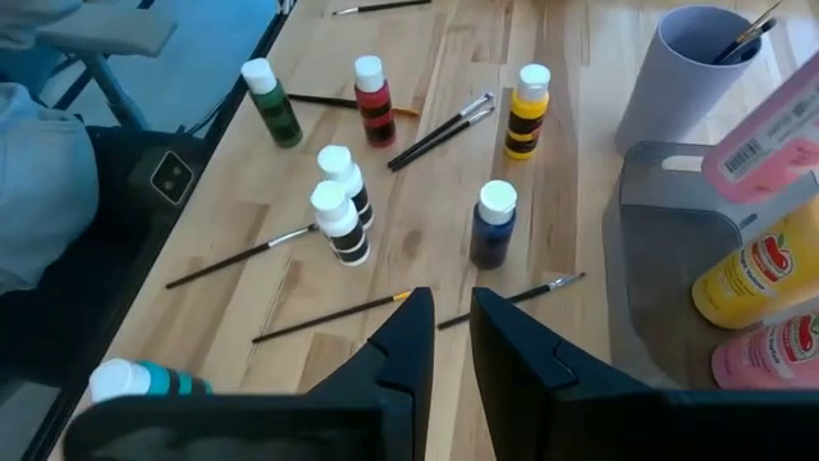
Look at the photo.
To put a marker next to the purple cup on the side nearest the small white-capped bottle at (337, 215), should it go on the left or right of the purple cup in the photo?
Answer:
Left
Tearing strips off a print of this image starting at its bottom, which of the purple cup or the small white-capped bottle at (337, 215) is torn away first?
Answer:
The small white-capped bottle
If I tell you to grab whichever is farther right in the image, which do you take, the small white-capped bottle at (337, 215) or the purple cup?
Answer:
The purple cup
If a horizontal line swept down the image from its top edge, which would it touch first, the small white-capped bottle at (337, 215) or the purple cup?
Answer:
The purple cup
